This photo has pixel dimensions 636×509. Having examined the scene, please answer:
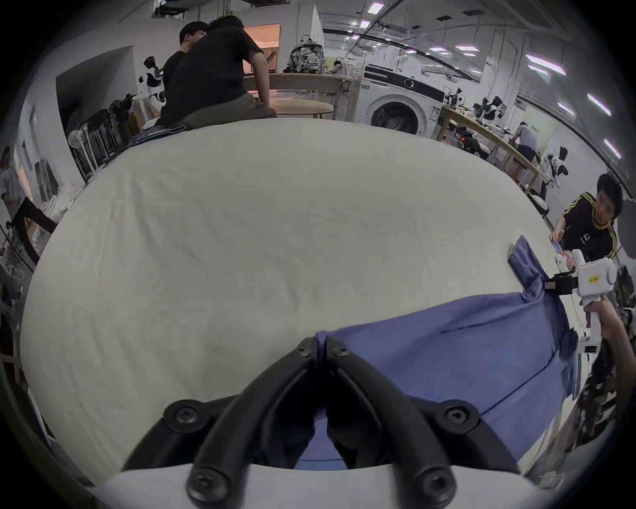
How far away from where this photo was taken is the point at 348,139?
0.490m

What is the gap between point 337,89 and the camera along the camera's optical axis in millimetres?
1020

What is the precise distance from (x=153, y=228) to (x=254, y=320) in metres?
0.226

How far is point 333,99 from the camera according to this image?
3.847 feet

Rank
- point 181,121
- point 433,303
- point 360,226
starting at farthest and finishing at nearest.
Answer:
point 181,121 > point 360,226 > point 433,303

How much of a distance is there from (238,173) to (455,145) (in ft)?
15.398

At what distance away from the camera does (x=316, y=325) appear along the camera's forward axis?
18.0 cm

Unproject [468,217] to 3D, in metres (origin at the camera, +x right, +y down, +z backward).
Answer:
(0.332, -0.082, -0.325)

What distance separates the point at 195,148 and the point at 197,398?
55.0cm

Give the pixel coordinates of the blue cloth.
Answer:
[321, 340]

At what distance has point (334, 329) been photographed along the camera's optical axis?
179 mm

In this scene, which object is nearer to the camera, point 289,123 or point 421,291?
point 421,291

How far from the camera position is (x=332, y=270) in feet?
0.717

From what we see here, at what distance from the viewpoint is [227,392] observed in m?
0.129

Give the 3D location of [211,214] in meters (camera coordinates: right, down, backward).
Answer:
(-0.159, -0.061, -0.249)

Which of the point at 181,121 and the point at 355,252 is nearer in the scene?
the point at 355,252

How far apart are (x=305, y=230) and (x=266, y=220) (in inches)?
2.22

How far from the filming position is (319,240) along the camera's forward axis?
9.55 inches
